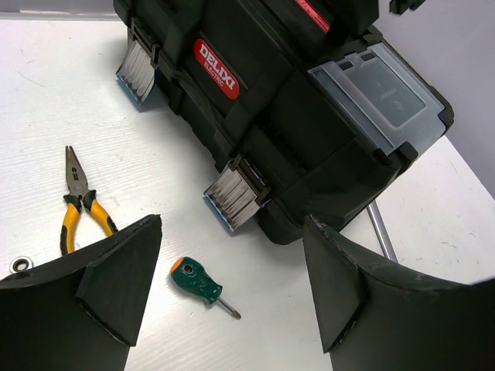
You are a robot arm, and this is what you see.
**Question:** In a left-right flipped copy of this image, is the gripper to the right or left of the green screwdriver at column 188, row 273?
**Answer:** Left

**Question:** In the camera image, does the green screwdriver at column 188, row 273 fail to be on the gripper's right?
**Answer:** Yes

